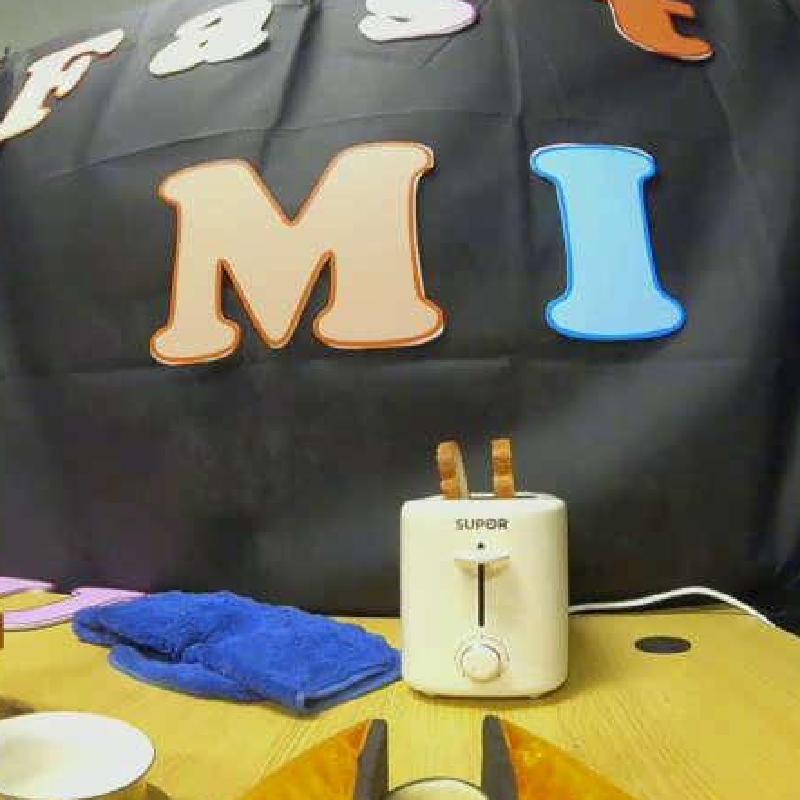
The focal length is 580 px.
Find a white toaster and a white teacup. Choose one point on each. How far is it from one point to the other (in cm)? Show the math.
White toaster: at (484, 543), depth ≈ 42.5 cm
White teacup: at (57, 764), depth ≈ 19.9 cm
Gap across the image ≈ 23.6 cm
Depth gap = 42.5 − 19.9 = 22.6 cm
Total distance = √(gap across the image² + depth gap²) = √(23.6² + 22.6²) = 32.7 cm
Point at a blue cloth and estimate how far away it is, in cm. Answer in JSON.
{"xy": [210, 643], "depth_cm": 49.4}
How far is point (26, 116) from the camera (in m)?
0.76
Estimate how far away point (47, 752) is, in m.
0.20
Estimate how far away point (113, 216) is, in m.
0.73
